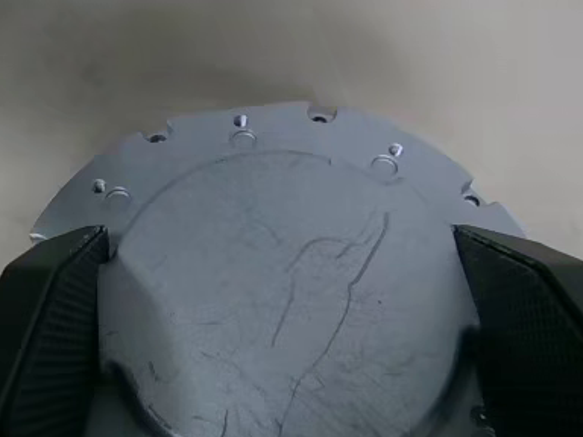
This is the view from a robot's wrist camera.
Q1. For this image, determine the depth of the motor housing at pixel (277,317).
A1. 0.090 m

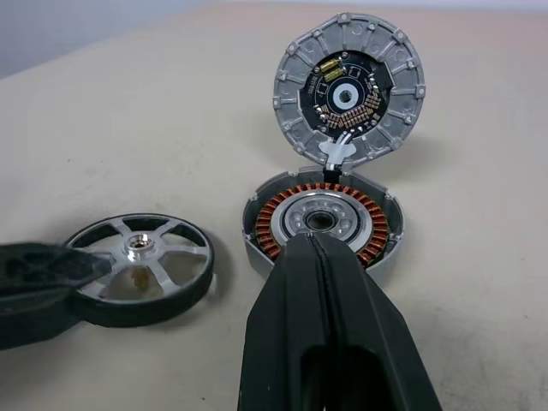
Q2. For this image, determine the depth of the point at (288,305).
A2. 0.065 m

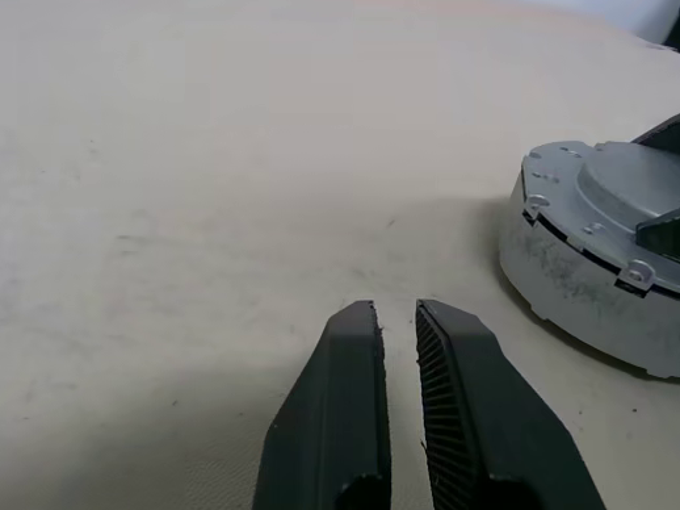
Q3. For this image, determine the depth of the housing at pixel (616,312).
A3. 0.135 m

